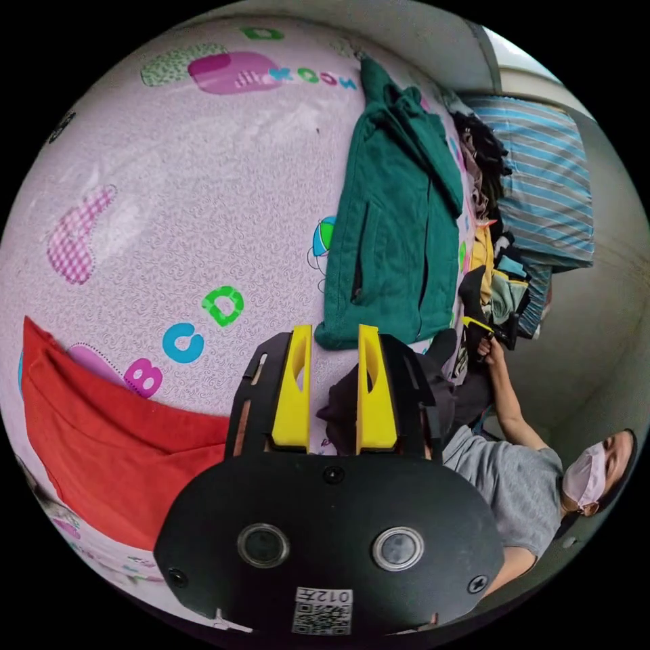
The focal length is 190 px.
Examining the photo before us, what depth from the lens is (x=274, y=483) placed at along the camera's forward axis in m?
0.044

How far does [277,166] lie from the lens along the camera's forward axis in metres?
0.182

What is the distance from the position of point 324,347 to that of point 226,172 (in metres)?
0.267

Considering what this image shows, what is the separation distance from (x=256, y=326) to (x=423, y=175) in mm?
537

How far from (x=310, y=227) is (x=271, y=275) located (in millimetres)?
85

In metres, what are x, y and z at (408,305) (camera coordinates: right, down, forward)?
(0.184, -0.062, 0.414)

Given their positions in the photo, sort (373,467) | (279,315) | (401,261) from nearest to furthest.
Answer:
(373,467) < (279,315) < (401,261)

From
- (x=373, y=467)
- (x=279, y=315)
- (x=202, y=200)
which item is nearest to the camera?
(x=373, y=467)

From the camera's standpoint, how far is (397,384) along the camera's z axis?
0.274 feet

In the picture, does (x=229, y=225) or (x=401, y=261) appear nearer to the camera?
(x=229, y=225)

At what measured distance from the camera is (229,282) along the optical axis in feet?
0.633

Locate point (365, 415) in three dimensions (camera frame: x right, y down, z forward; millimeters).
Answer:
(15, 33, 71)

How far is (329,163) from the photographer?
0.221 metres

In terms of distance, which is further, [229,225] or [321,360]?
[321,360]

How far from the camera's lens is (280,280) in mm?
232

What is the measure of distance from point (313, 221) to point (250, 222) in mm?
88

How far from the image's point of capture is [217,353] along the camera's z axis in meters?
0.202

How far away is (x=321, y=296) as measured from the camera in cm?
27.7

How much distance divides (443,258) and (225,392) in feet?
2.137

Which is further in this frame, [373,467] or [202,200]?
[202,200]

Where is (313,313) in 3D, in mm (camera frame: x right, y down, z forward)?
(-21, -27, 276)

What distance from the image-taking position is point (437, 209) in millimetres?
438

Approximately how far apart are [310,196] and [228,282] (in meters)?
0.158
